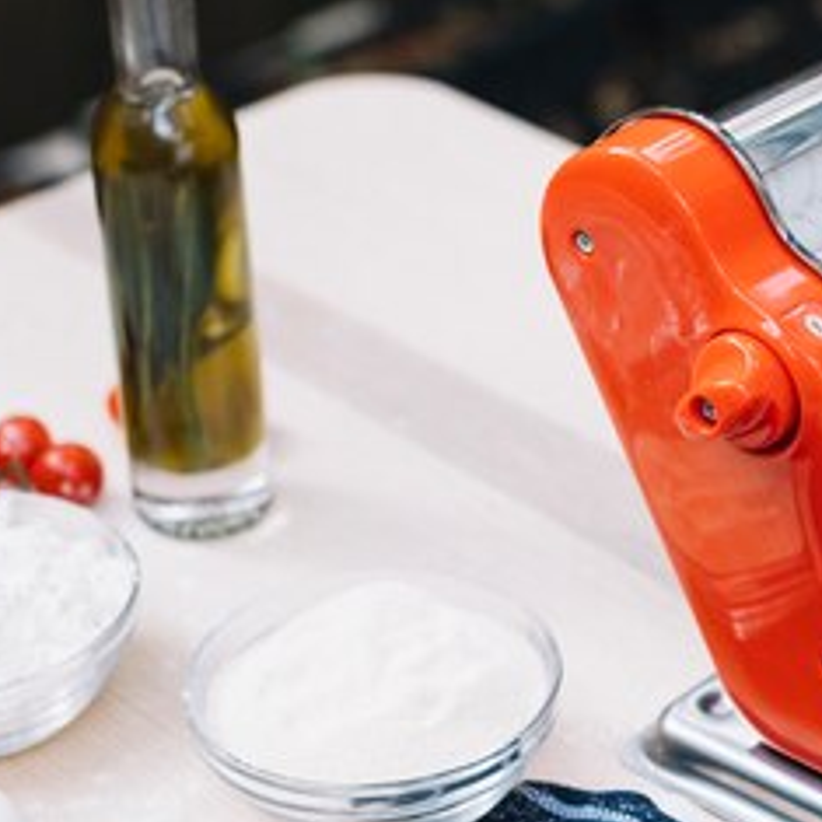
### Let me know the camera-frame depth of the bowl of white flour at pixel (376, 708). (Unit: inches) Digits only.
49.3

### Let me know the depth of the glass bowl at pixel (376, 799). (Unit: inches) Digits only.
48.0

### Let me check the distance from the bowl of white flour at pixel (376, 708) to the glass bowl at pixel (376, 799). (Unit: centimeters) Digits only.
4.1

